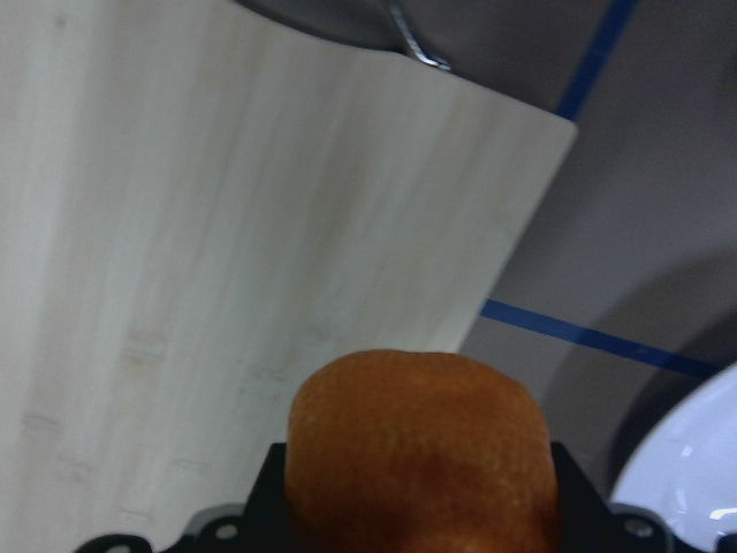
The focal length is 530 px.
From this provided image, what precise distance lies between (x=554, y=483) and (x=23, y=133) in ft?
0.726

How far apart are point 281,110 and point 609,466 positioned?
268 mm

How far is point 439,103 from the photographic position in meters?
0.211

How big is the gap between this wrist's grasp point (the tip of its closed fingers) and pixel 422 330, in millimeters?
101

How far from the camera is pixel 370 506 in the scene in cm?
12.1

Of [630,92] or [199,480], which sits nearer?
[630,92]

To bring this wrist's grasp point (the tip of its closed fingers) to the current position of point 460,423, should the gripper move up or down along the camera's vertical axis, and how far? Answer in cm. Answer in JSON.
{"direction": "up", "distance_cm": 2.3}

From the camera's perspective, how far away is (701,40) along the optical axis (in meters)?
0.213

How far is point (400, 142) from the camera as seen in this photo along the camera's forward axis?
0.216 metres

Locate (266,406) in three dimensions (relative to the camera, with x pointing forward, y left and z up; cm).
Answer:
(26.7, 5.3, -6.4)

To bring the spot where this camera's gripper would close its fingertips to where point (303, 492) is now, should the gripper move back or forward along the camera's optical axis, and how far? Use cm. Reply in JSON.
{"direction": "back", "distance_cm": 3.4}

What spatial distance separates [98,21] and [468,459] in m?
0.193

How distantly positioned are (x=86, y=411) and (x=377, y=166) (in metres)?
0.186

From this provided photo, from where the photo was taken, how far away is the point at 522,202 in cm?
23.1

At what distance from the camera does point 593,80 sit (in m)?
0.218

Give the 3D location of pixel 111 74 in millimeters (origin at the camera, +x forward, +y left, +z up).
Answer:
(199, 97, 76)

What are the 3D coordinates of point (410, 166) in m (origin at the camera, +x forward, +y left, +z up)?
(0.221, -0.016, 0.046)

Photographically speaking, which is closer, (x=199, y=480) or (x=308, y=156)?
(x=308, y=156)

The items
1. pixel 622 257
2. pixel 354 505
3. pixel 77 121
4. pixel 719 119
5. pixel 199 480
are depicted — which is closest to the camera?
pixel 354 505

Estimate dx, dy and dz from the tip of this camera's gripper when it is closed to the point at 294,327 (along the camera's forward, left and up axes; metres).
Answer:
(0.089, 0.049, 0.035)

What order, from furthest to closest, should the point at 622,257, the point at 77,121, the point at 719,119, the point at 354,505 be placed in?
1. the point at 622,257
2. the point at 719,119
3. the point at 77,121
4. the point at 354,505

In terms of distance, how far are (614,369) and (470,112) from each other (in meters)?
0.160

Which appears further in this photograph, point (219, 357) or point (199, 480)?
point (199, 480)

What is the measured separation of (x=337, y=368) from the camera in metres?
0.151

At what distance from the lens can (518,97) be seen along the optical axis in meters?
0.219

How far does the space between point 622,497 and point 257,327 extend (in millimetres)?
206

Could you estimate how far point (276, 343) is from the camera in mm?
253
